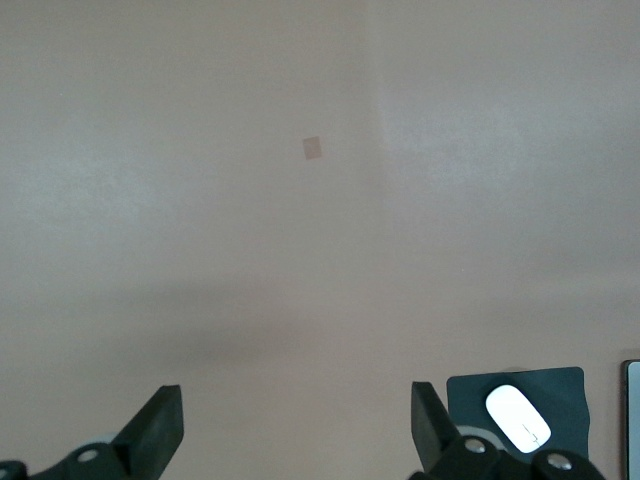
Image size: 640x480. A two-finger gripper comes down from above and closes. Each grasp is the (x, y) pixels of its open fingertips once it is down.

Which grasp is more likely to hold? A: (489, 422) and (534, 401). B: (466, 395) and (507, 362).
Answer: A

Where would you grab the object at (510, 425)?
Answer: [[491, 427], [533, 397]]

